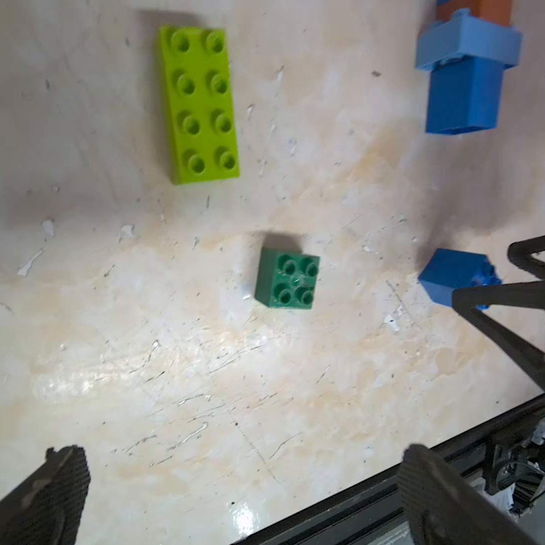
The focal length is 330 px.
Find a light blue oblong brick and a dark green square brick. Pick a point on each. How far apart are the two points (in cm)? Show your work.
Light blue oblong brick: pixel (469, 36), depth ~ 20.5 cm
Dark green square brick: pixel (286, 270), depth ~ 19.5 cm
Offset across the image ~ 17.7 cm
Depth offset = 20.5 - 19.5 = 1.0 cm
Straight-line distance = sqrt(offset across the image**2 + depth offset**2) = sqrt(17.7**2 + 1.0**2) = 17.7 cm
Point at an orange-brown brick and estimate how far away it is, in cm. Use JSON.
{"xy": [485, 11], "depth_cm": 20.8}
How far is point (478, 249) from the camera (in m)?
0.299
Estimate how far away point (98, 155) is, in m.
0.160
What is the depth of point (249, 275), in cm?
20.7
